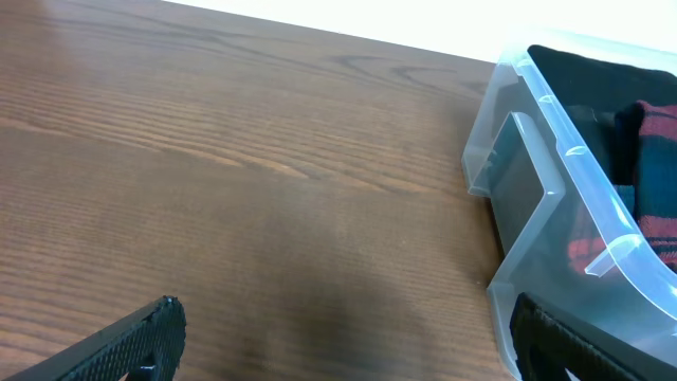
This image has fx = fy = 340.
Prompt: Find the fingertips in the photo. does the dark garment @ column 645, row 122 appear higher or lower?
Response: The dark garment @ column 645, row 122 is higher in the photo.

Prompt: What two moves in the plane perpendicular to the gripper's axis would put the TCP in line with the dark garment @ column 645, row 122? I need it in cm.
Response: Move 18.2 centimetres to the right and 2.0 centimetres up.

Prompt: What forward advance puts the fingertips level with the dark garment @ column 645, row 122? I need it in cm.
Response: 12.9 centimetres.

